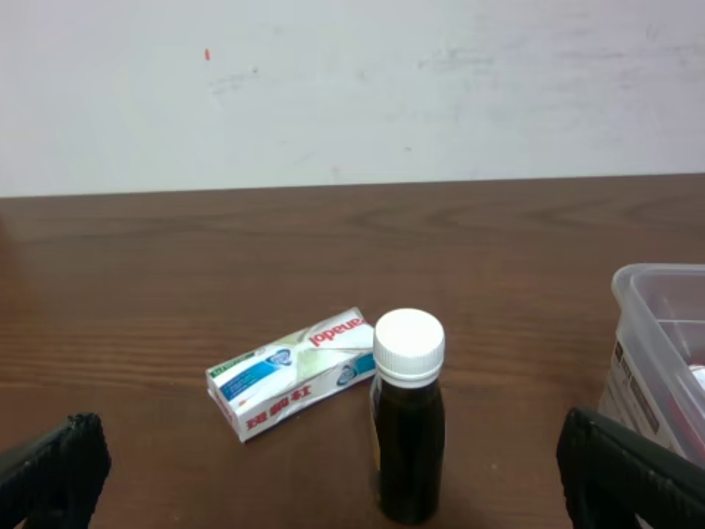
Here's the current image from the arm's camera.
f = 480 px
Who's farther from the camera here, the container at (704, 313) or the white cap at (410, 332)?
the container

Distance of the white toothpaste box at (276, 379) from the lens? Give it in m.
about 0.289 m

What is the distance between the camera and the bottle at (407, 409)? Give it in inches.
about 7.9 in

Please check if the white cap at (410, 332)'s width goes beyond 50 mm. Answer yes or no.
no

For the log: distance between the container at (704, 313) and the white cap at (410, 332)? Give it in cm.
about 17.4 cm

